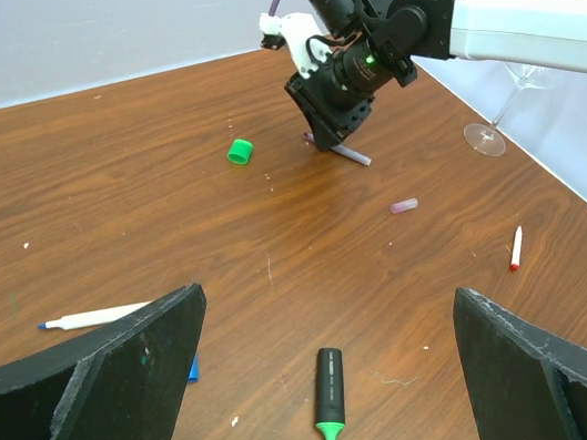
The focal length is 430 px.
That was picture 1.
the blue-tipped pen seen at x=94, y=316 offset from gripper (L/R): Left 0.229 m.
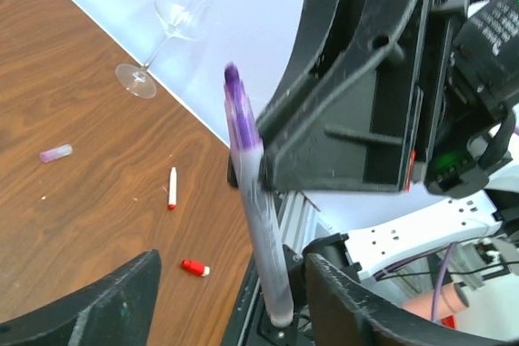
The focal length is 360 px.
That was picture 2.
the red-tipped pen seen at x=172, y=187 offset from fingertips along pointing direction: 0.307 m.
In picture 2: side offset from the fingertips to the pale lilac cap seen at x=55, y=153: Left 0.237 m.
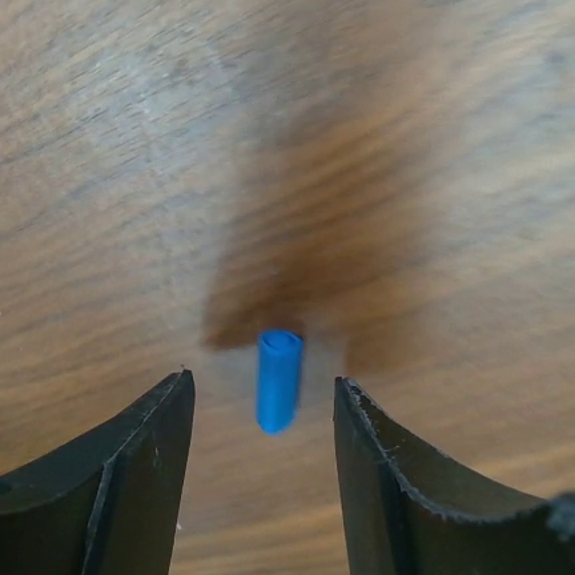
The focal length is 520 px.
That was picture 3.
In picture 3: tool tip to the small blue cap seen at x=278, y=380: 0.006 m.
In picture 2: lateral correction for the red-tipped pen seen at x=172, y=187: Left.
